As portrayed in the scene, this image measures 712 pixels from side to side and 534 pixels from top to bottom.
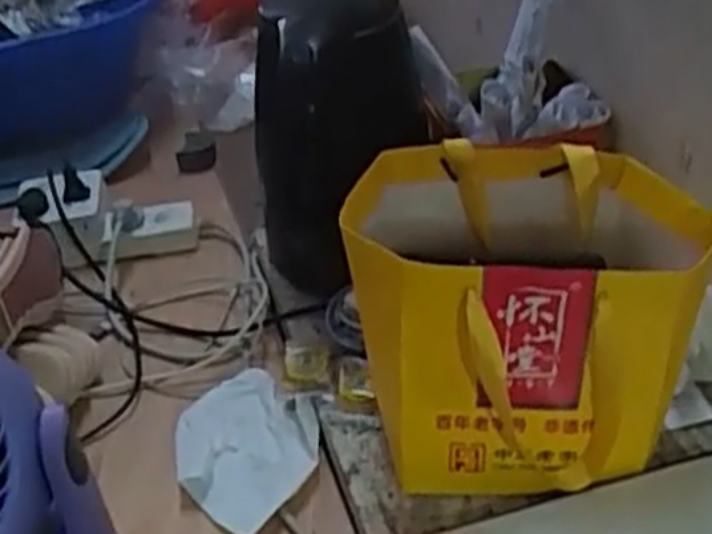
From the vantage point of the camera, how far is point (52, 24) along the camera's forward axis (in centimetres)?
108.0

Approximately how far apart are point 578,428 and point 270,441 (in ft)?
0.837

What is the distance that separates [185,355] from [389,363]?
265mm

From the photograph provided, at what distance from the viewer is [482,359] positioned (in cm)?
62.7

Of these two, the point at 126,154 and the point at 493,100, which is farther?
the point at 126,154

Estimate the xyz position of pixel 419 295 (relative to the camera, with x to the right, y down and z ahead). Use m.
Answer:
(0.039, 0.017, 0.600)

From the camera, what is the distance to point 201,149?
113.5 centimetres

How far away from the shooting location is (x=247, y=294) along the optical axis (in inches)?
36.85

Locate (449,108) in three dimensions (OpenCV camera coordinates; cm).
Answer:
(7.8, -13.1, 81.3)

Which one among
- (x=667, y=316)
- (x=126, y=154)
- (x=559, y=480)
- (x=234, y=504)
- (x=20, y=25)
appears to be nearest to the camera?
(x=667, y=316)

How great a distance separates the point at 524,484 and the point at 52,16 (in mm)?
737

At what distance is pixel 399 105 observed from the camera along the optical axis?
795 mm

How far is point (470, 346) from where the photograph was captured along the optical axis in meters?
0.620

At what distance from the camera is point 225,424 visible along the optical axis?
2.679 ft

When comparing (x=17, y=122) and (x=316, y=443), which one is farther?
(x=17, y=122)

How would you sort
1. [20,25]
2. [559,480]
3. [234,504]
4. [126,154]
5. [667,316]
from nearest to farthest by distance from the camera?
[667,316]
[559,480]
[234,504]
[20,25]
[126,154]

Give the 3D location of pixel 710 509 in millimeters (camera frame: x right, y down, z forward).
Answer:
(233, 160, 645)

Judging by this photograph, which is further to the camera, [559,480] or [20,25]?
[20,25]

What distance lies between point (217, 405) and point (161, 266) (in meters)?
0.243

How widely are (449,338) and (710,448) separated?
0.236 meters

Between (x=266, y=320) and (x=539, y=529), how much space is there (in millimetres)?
321

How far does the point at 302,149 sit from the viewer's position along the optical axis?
794mm

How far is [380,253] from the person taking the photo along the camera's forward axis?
24.08 inches
